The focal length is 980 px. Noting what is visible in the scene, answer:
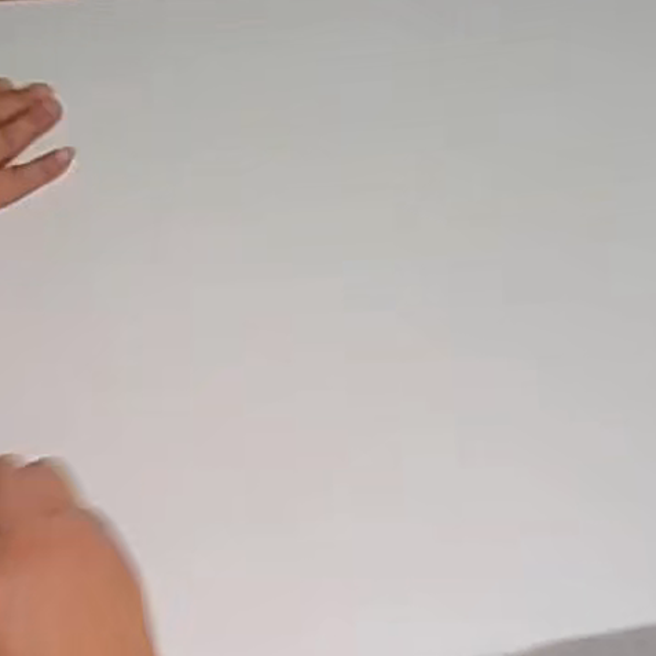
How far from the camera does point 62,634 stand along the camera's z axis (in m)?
0.353

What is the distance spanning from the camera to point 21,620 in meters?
0.349

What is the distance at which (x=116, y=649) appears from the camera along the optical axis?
1.184 feet

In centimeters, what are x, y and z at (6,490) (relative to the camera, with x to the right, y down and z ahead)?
(-13.0, 6.6, 38.2)

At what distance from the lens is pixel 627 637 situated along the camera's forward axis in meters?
0.691

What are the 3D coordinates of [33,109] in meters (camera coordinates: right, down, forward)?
(-0.169, -0.126, 0.535)

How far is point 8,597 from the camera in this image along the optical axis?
0.351 m

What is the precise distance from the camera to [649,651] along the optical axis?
0.694m

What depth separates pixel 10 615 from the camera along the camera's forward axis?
34.8cm

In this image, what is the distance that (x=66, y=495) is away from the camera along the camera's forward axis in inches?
15.13

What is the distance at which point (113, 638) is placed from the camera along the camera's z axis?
0.362 metres
